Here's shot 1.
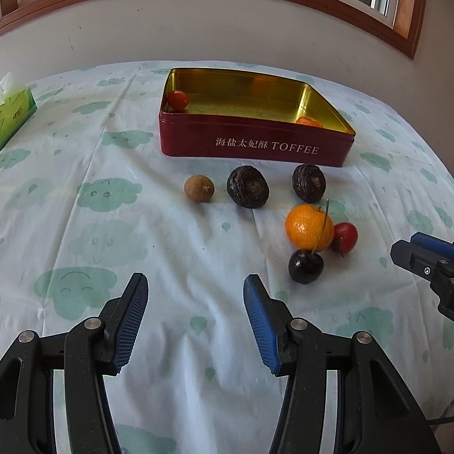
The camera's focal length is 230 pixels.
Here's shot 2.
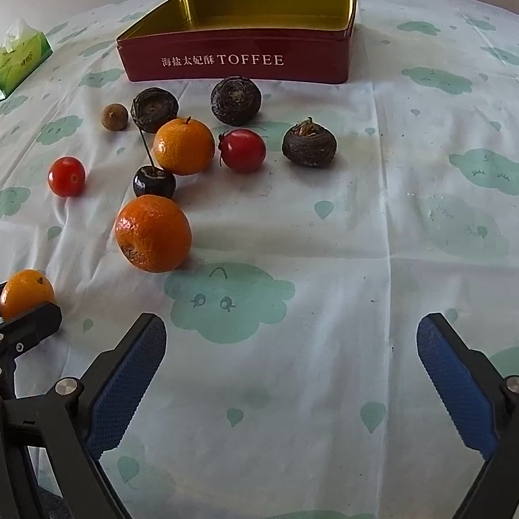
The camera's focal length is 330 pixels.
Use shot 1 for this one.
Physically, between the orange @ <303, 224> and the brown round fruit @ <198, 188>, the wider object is the orange.
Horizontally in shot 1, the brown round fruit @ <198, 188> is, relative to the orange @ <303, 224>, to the left.
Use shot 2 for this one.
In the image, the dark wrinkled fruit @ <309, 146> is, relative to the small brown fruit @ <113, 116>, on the right.
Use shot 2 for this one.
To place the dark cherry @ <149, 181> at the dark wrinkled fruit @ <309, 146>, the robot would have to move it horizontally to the right in the image.
